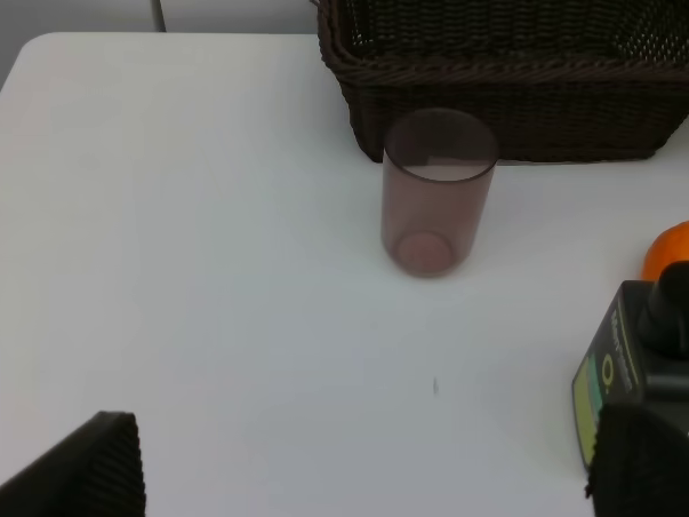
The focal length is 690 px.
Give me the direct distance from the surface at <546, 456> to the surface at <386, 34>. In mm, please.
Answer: 392 mm.
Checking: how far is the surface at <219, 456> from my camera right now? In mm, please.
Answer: 387 mm.
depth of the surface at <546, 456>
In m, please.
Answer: 0.391 m.
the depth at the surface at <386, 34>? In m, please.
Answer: 0.619 m.
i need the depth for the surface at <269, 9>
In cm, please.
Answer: 66.1 cm.
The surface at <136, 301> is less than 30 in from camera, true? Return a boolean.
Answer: True
